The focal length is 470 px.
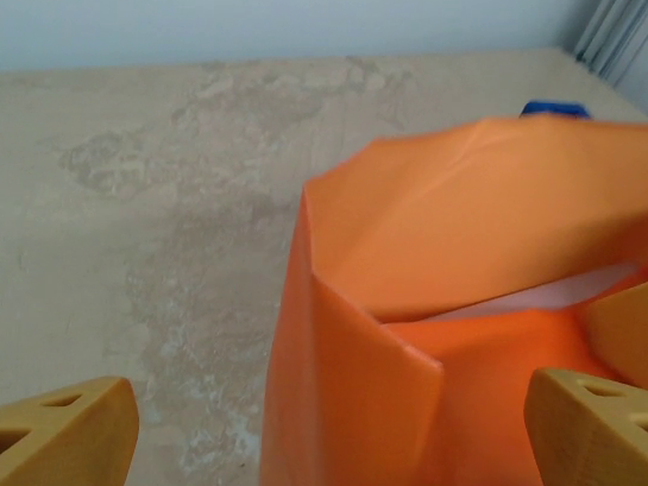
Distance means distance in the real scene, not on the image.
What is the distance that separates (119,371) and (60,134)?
0.23 meters

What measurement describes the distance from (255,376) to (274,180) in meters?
0.17

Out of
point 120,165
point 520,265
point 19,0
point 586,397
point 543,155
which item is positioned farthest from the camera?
point 19,0

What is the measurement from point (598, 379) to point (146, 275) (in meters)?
0.28

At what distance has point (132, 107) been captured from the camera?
429 mm

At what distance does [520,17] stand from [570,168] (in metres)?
0.67

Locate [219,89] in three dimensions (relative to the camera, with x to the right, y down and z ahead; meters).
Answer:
(-0.107, -0.157, 0.468)

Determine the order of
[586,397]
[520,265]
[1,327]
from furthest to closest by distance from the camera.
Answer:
[1,327] > [520,265] > [586,397]

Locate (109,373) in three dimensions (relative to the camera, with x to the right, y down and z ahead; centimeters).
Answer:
(-12.2, 7.5, 26.6)

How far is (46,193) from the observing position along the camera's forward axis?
1.133 feet

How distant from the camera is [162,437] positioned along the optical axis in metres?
0.25

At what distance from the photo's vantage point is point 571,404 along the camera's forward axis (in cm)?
7.9

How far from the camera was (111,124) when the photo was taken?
0.41 meters

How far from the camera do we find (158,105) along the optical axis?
43.6cm

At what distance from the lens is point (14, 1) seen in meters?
0.44

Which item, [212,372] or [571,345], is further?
[212,372]

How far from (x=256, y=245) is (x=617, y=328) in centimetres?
25.1

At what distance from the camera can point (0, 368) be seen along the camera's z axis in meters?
0.26

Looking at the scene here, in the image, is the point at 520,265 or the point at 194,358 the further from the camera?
the point at 194,358

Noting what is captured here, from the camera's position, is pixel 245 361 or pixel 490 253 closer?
pixel 490 253

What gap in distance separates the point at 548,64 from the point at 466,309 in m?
0.61

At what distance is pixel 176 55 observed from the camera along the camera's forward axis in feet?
1.74

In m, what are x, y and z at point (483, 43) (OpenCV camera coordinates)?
(0.243, -0.304, 0.691)
